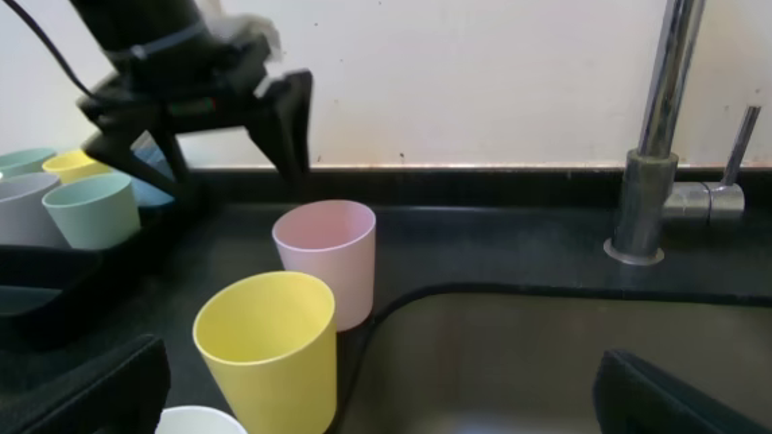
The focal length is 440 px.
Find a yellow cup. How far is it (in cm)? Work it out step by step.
Position in the image: (263, 325)
Opposite edges: (243, 281), (324, 430)
Span in pixels = √((324 - 243)² + (430 - 281)²) = 170 px
Real span ≈ 9.7 cm
Distance from the camera = focal length · real span / span in pixels = 440 · 9.7 / 170 = 25.1 cm
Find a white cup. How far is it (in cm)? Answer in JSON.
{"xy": [197, 430], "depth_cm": 18.7}
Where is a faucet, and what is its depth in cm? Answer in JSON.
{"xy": [655, 201], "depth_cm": 35.9}
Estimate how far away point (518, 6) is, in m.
0.431
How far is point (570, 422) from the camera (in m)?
0.264
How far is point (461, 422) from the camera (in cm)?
26.9
